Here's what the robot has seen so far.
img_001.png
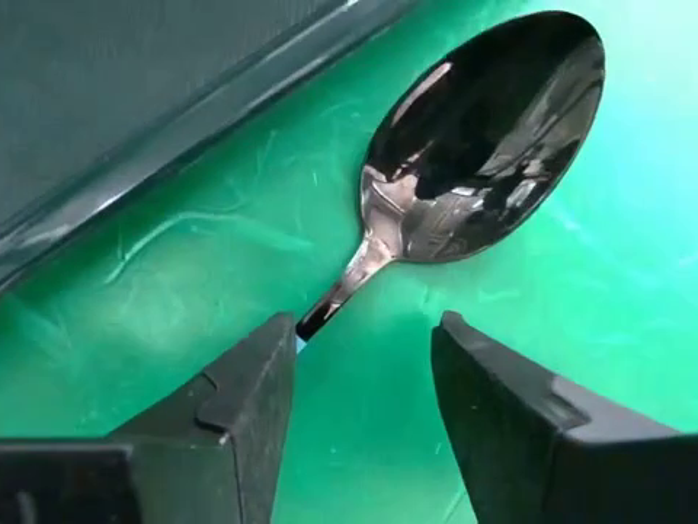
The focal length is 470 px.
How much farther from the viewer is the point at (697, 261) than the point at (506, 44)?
2.0 centimetres
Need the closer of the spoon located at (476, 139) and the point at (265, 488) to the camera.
the point at (265, 488)
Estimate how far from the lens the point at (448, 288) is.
11.9 centimetres
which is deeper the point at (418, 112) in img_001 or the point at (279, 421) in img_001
the point at (418, 112) in img_001
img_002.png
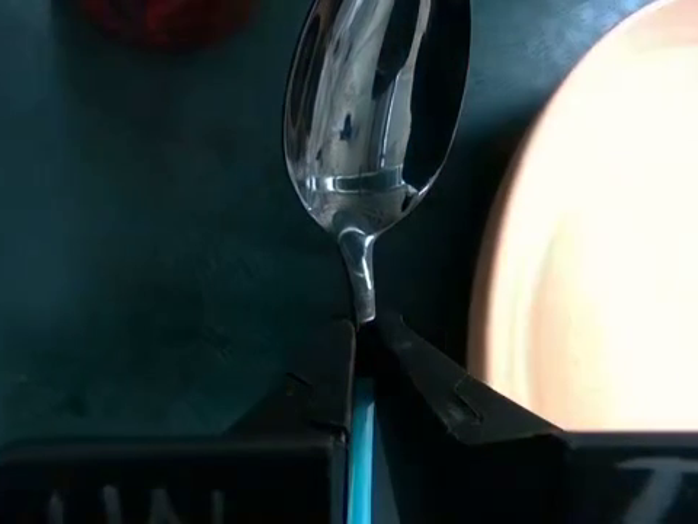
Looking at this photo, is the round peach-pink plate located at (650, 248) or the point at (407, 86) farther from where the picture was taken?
the round peach-pink plate located at (650, 248)
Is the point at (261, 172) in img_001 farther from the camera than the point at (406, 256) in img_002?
no
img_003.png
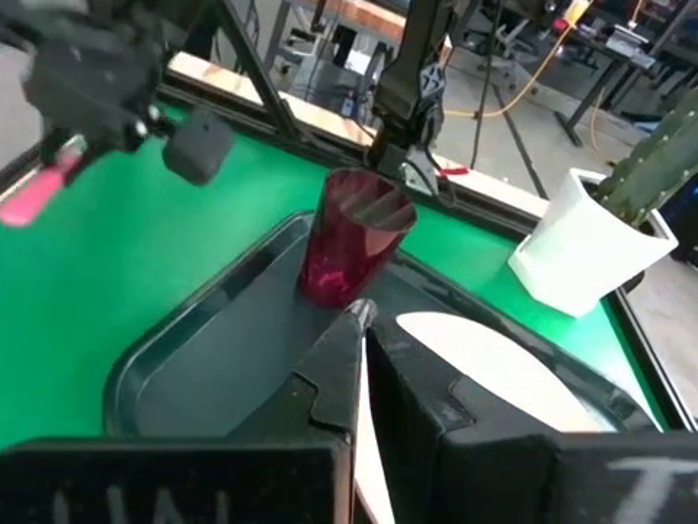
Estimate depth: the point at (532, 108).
440.5 centimetres
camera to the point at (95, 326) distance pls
35.6 centimetres
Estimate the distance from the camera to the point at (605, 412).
48.7 centimetres
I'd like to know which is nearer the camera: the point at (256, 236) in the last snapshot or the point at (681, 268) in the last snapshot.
the point at (256, 236) in the last snapshot
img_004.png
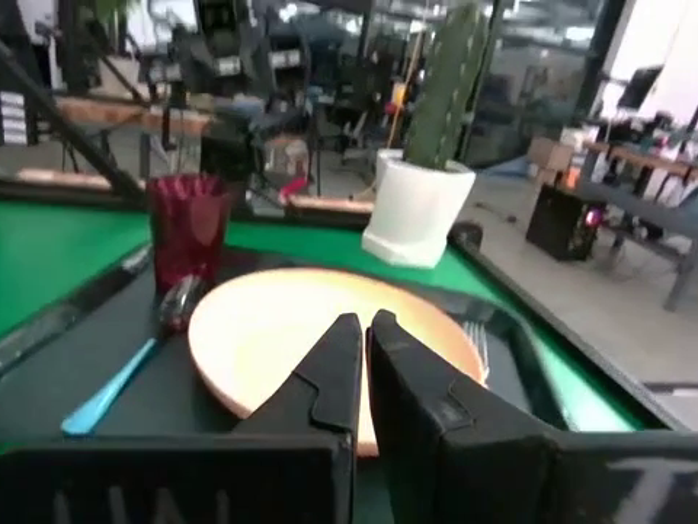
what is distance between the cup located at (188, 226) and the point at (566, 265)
347.6 centimetres
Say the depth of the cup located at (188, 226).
44.0 centimetres
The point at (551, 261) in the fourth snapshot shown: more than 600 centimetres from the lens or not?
no
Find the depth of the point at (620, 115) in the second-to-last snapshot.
488.3 centimetres
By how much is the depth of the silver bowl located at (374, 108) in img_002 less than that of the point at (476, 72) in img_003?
443.3 centimetres
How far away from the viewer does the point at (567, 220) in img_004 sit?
351.7 centimetres
